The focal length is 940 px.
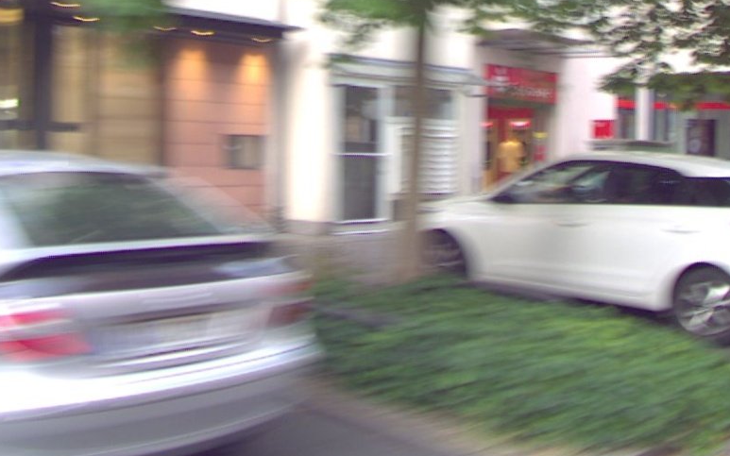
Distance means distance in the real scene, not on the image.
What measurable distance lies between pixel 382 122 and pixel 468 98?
217 centimetres

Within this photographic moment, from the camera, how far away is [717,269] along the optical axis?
781 centimetres

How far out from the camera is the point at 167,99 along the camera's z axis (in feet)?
42.4

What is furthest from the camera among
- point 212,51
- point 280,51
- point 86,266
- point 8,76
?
point 280,51

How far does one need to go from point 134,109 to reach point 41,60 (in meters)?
1.58

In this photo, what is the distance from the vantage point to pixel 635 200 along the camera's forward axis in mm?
8333

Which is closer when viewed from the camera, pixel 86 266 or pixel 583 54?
pixel 86 266

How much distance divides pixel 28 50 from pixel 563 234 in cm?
685

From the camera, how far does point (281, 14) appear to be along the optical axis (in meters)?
14.2

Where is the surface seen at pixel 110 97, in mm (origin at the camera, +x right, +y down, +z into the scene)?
(-3477, -1719, 12525)

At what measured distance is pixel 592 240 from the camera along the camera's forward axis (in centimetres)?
850

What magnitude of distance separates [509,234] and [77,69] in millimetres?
6393

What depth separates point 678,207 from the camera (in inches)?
318

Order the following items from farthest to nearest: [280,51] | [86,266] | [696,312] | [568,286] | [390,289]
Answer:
[280,51], [568,286], [696,312], [390,289], [86,266]

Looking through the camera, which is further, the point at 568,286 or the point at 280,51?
the point at 280,51

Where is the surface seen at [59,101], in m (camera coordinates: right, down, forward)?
(-3.99, -1.60, 11.92)

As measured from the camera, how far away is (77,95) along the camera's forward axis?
1215cm

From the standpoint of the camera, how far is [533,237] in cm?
886

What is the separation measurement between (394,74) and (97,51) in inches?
198

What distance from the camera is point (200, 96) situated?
13085mm

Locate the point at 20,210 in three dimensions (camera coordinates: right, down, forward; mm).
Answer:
(-1341, -66, 3562)

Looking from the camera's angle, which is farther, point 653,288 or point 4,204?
point 653,288

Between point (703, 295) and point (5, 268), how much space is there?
6237 mm
